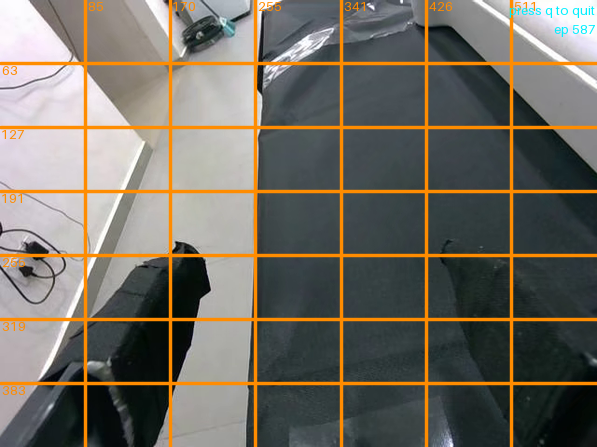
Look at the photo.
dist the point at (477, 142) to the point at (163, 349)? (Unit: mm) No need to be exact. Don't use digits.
One hundred ninety-one millimetres
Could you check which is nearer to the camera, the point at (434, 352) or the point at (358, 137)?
The point at (434, 352)
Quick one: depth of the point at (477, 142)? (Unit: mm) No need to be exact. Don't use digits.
Two hundred four millimetres
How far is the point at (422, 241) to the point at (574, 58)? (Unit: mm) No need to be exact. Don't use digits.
One hundred three millimetres
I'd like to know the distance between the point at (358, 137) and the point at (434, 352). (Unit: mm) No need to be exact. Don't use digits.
One hundred fifty-one millimetres
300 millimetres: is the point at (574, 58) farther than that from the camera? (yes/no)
No
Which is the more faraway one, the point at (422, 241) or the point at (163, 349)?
The point at (422, 241)
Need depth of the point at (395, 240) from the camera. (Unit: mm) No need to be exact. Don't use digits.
One hundred ninety millimetres
